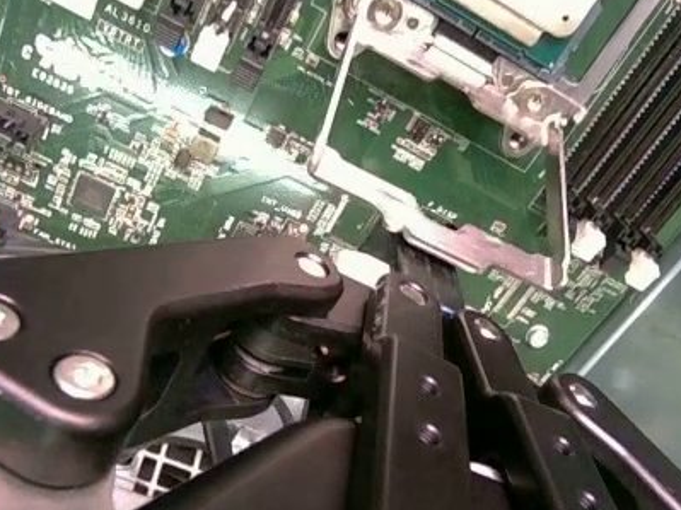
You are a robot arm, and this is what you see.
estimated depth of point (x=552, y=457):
8.9 centimetres.
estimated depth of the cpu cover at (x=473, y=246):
16.0 centimetres.
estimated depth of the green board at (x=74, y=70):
18.5 centimetres.
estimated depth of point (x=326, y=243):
20.9 centimetres.
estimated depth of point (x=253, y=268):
10.5 centimetres.
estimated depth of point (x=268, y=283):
10.4 centimetres.
